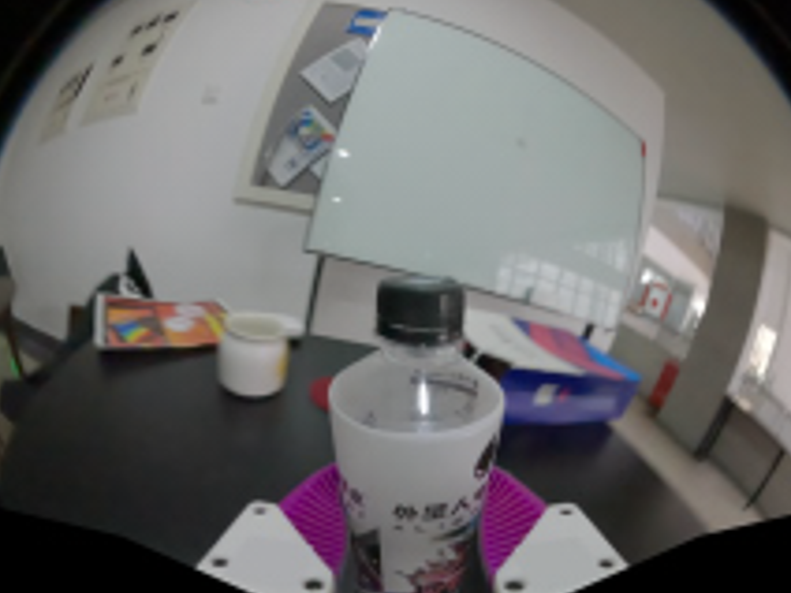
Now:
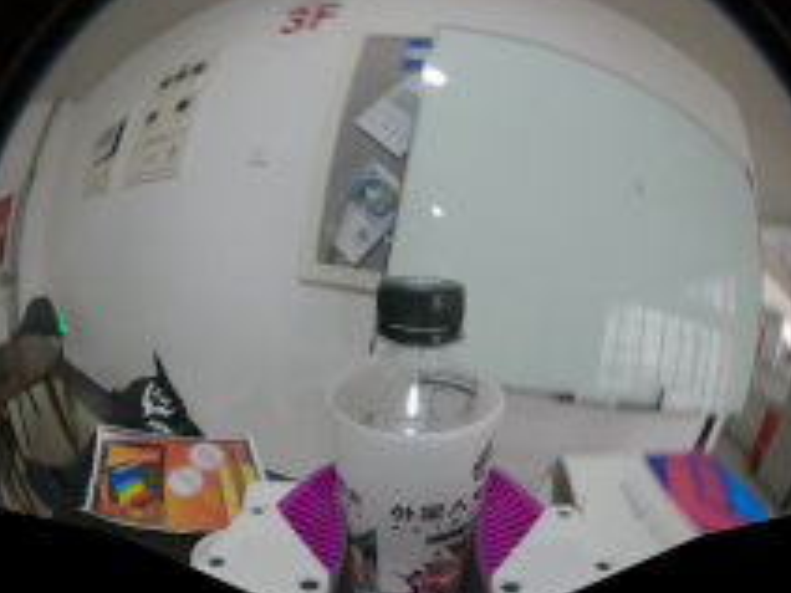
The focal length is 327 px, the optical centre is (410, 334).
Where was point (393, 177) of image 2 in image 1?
[325, 120]
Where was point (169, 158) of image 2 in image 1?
[128, 96]
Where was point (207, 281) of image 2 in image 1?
[150, 205]
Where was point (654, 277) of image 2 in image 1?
[525, 206]
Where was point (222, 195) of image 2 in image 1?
[173, 128]
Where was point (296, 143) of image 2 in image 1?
[246, 86]
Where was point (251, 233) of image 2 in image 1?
[196, 160]
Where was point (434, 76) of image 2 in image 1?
[377, 47]
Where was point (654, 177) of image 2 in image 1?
[538, 136]
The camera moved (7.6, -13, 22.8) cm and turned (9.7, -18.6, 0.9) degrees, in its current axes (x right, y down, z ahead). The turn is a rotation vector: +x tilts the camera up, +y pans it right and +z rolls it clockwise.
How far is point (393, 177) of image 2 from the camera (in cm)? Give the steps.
Match in image 1: (325, 120)
Lens distortion: too large to triangulate
Depth by eye ≈ 97.8 cm
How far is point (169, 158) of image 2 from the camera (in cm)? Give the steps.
Match in image 1: (128, 96)
Lens distortion: too large to triangulate
Depth by eye ≈ 100.8 cm
